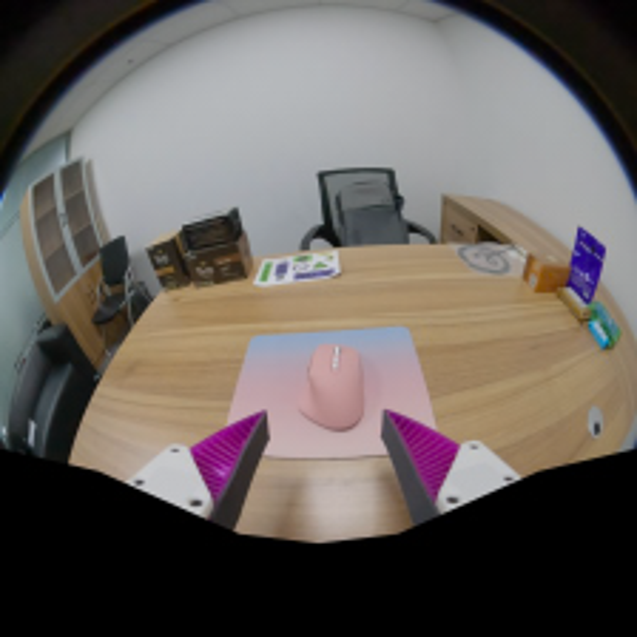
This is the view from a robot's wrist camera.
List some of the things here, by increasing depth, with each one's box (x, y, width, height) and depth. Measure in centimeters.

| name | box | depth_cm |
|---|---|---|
| pink computer mouse | [299, 344, 65, 85] | 27.3 |
| pink blue mouse pad | [228, 327, 207, 131] | 34.5 |
| black cardboard box | [145, 233, 46, 57] | 56.0 |
| black cardboard box | [185, 233, 68, 54] | 56.5 |
| white green sticker sheet | [253, 250, 88, 37] | 60.0 |
| wooden cabinet | [441, 196, 71, 49] | 102.8 |
| black chair | [299, 168, 136, 82] | 110.8 |
| black chair | [91, 236, 60, 122] | 171.8 |

